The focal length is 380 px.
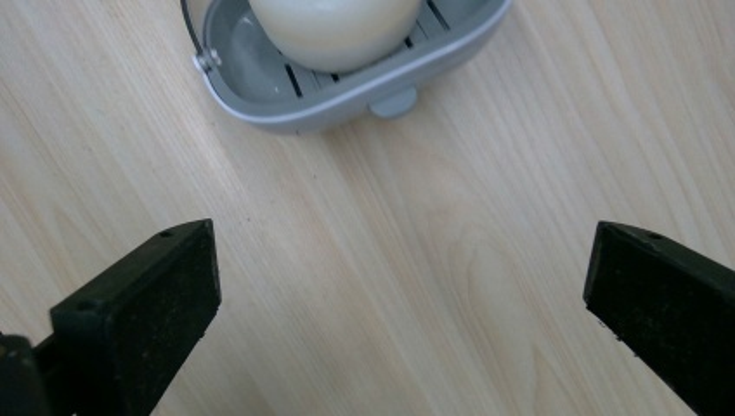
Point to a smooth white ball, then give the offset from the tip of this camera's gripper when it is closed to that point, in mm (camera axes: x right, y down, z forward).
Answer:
[333,30], offset (-21, -70, 22)

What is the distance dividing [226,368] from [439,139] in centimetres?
17.7

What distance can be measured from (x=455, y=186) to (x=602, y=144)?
8.5 centimetres

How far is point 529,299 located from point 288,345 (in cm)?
14.1

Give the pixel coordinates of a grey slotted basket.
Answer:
(347, 99)

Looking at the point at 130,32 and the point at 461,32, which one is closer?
the point at 461,32

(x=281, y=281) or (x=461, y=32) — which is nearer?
(x=461, y=32)

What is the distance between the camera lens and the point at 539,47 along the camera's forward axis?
0.658 feet

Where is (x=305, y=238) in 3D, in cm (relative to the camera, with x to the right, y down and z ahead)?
(-3.4, 1.7, 20.9)

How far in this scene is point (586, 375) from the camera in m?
0.222

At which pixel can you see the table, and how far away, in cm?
(415, 260), 21.1 cm

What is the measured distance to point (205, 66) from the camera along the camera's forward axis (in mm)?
148

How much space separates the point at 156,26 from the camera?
0.194m

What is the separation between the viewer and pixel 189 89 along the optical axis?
0.650 feet

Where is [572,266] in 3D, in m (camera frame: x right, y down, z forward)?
(0.118, 0.033, 0.214)

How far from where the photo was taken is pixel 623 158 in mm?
208

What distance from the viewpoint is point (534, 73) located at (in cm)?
20.2

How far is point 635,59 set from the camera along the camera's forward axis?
0.202 m

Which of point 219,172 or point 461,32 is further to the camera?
point 219,172

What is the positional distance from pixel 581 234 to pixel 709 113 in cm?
9.6
